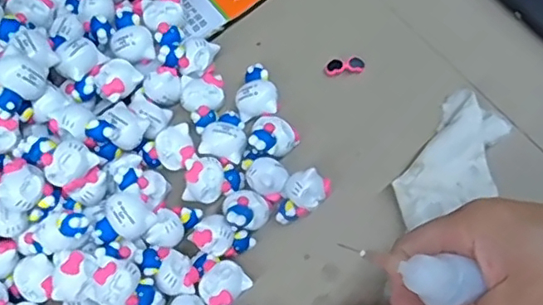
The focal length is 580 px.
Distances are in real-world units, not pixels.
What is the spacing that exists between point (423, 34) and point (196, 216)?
0.18 meters

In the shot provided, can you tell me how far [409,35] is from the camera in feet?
1.21

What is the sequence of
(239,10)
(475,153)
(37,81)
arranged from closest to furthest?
1. (37,81)
2. (475,153)
3. (239,10)

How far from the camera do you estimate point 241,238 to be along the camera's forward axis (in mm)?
314

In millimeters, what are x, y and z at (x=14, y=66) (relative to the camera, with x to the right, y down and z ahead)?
(-127, -42, 285)

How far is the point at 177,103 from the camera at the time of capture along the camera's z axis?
0.35m

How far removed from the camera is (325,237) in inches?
12.85

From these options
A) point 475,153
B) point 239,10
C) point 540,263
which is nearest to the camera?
point 540,263

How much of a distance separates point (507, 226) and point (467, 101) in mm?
107

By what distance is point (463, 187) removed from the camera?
322mm

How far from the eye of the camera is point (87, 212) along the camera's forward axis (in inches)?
12.40

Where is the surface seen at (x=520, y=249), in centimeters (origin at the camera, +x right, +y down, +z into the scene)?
(10.2, 4.0, 23.7)

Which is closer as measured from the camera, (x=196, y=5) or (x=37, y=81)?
(x=37, y=81)

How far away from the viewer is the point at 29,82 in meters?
0.29

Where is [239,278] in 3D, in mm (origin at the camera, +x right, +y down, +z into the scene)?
(-17, 67, 306)

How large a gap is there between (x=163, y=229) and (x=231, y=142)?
0.203 feet

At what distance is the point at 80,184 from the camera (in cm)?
30.1

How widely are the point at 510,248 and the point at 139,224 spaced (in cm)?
17.8

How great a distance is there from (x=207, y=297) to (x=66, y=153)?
103mm

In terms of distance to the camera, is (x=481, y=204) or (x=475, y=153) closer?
(x=481, y=204)

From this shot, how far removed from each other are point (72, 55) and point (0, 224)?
97 mm

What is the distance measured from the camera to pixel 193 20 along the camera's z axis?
362mm

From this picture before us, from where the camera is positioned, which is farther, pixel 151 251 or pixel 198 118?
pixel 198 118
